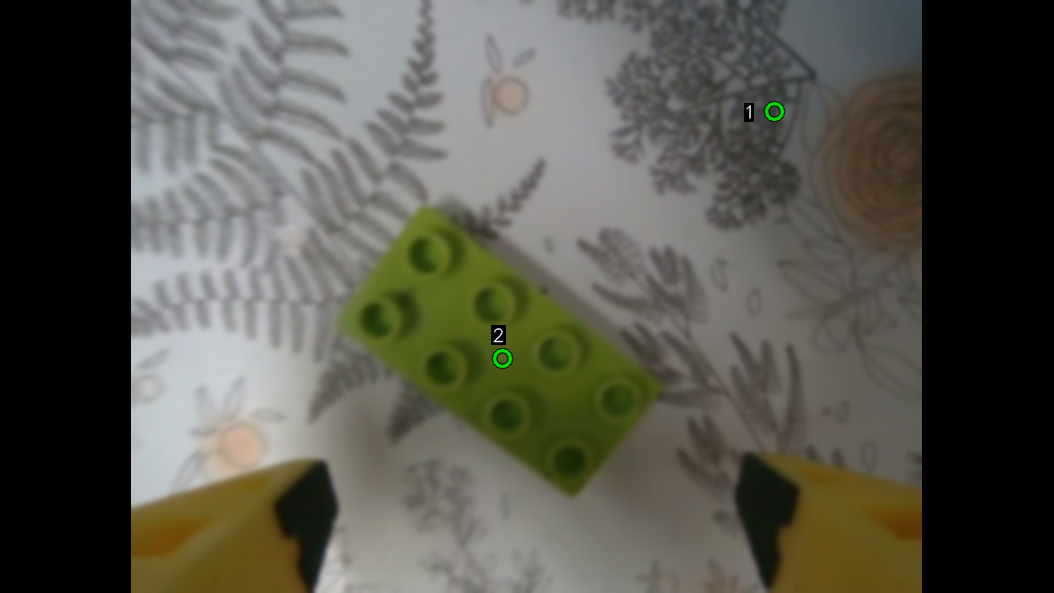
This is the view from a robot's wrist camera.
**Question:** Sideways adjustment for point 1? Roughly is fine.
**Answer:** 0.05m to the right

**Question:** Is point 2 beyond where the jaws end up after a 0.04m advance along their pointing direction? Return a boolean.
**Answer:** false

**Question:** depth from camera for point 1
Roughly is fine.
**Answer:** 0.11m

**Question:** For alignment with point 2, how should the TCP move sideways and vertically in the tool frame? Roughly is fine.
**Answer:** 0.01m to the left / 0.02m up

